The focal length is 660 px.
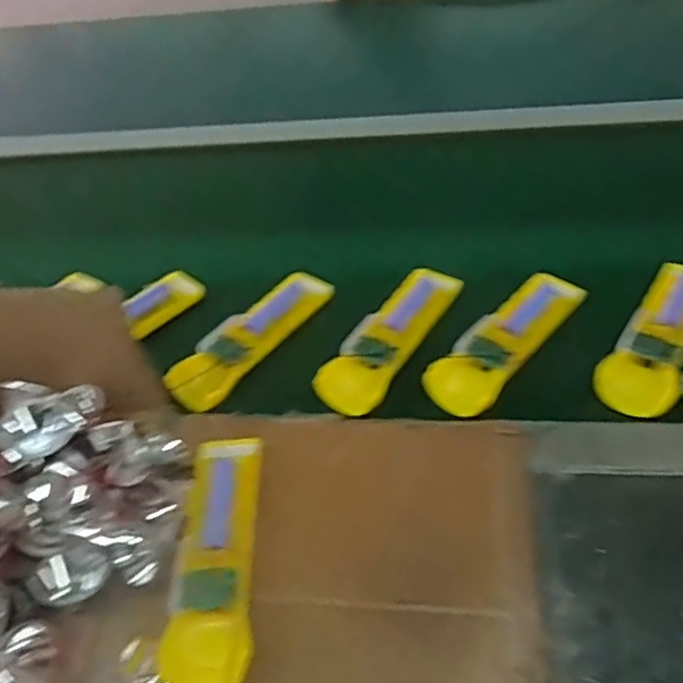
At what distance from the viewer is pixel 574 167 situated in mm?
621

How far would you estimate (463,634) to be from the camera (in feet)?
1.263

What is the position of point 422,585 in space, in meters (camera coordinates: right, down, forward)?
(0.050, 0.150, 0.405)

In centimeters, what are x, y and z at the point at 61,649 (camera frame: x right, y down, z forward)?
(-16.8, 18.5, 39.6)

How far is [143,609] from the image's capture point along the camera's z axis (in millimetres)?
404

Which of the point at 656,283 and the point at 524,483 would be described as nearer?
the point at 524,483

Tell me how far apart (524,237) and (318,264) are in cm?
20.4

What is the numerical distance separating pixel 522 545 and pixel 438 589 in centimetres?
6.3

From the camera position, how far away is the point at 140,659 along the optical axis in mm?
384

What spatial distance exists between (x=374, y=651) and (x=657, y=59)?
28.67 inches

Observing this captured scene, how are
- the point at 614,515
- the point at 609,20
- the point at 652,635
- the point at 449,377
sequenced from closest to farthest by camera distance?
the point at 652,635
the point at 614,515
the point at 449,377
the point at 609,20

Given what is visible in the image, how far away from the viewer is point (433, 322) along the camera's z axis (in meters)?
0.546

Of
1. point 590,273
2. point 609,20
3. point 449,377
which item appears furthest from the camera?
point 609,20

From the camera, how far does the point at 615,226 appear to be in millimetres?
586

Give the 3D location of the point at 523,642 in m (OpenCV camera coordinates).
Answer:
(0.106, 0.175, 0.384)

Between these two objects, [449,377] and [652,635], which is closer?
[652,635]

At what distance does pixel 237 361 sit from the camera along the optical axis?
20.91 inches

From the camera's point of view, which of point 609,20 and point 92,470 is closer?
point 92,470

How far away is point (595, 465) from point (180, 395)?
0.306 m

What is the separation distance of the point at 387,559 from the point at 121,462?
189 millimetres

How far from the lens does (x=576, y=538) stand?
1.387 ft

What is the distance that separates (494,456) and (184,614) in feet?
0.749

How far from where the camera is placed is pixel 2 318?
1.500 ft
